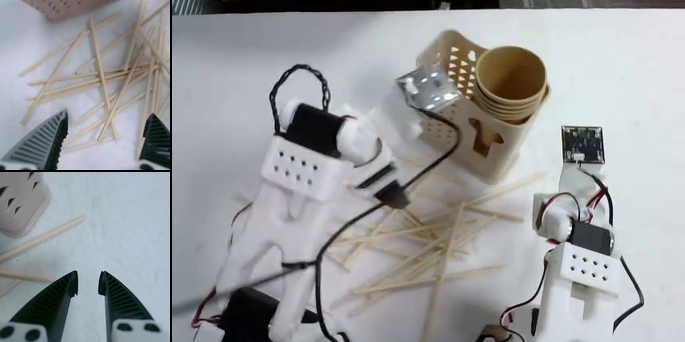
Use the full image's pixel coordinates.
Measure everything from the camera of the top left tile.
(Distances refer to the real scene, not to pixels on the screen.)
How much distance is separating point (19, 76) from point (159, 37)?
0.23 metres

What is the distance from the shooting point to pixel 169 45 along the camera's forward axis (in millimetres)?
239

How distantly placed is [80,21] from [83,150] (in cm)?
21.3

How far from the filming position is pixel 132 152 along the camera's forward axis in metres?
0.26

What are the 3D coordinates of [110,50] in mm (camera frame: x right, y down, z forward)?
(39, -54, 251)

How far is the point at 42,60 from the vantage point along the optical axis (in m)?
0.27

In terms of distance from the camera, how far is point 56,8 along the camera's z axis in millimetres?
208

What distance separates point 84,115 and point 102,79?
0.07m

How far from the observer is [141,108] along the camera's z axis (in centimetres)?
25.3

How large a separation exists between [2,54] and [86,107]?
0.573 ft

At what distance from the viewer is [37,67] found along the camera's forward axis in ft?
0.89

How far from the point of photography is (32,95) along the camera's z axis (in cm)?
27.7

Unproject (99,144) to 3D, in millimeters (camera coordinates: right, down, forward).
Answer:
(24, 100, 269)

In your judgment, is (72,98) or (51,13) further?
(72,98)

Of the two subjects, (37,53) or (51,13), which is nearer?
(51,13)

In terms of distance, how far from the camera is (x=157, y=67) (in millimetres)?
244

